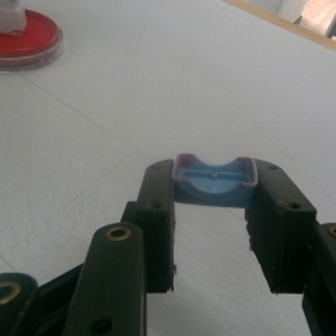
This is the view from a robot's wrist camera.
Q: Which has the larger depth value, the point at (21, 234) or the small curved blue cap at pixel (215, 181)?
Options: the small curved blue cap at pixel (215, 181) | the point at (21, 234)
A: the point at (21, 234)
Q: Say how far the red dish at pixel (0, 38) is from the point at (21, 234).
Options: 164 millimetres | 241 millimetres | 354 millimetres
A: 164 millimetres
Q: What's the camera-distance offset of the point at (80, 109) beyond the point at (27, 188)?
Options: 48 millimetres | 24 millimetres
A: 48 millimetres
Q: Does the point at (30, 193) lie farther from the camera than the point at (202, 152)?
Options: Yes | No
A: No
